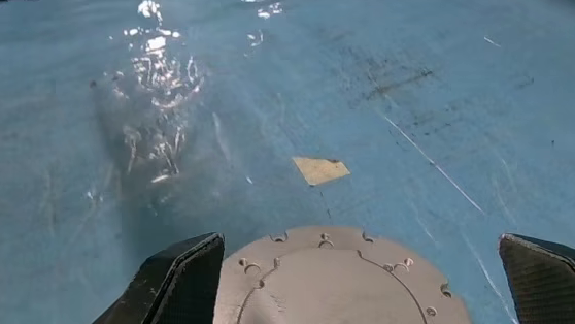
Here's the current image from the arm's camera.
<question>Let me know the depth of the small pale scrap. [millimetres]</question>
<answer>About 240 mm from the camera.</answer>
<question>What's the overall length of the small pale scrap? [millimetres]</question>
<answer>It's 29 mm long.</answer>
